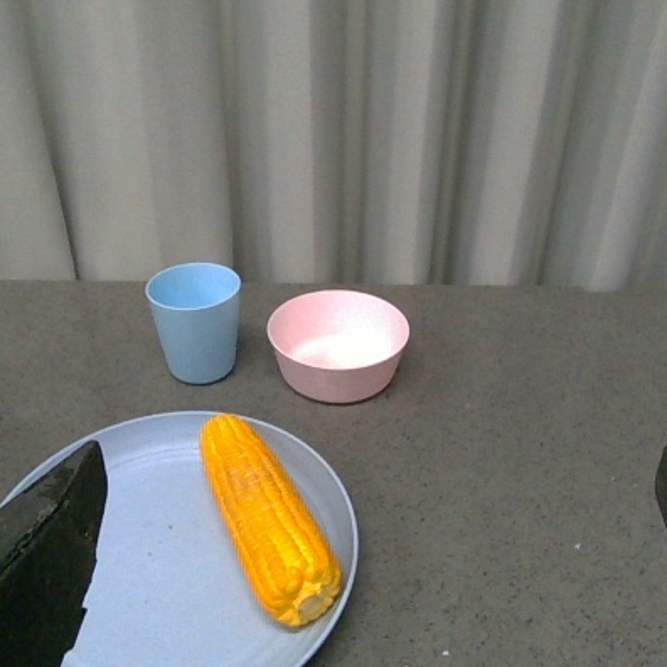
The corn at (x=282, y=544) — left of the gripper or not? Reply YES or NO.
YES.

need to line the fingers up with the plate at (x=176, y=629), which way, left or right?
Left.

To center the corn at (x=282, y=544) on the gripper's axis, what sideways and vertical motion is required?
Left: 0.026 metres and down: 0.225 metres.

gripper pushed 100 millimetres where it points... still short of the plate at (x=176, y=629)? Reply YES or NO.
YES.

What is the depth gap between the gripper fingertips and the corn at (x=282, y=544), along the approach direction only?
~0.176 metres.

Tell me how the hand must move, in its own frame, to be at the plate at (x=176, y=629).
Left: 0.086 metres, down: 0.273 metres and forward: 0.157 metres.

